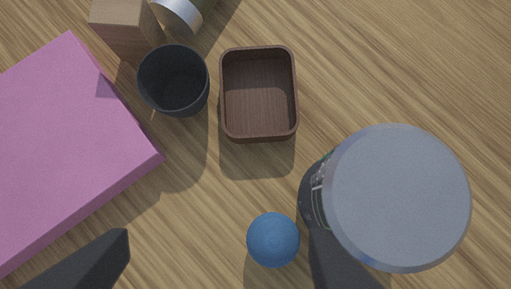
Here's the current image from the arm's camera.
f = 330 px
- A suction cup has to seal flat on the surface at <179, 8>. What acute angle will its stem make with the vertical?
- ~28 deg.
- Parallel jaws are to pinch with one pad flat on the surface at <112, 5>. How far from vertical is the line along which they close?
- ~0 deg.
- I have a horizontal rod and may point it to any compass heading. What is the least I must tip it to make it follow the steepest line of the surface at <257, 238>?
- ~36 deg.
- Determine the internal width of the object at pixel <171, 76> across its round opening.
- ~5 cm.
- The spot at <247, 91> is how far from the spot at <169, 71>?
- ~7 cm.
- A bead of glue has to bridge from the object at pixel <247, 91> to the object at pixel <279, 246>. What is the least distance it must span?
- ~6 cm.
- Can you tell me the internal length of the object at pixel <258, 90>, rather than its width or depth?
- ~7 cm.
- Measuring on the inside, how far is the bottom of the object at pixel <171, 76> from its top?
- ~4 cm.
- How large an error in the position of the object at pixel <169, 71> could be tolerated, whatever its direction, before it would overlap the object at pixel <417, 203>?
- ~9 cm.
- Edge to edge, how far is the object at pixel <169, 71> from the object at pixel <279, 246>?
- ~9 cm.
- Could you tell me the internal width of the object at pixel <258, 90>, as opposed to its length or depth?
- ~6 cm.
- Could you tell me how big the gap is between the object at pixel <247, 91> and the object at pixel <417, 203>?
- ~3 cm.
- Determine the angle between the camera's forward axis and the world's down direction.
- ~11 deg.
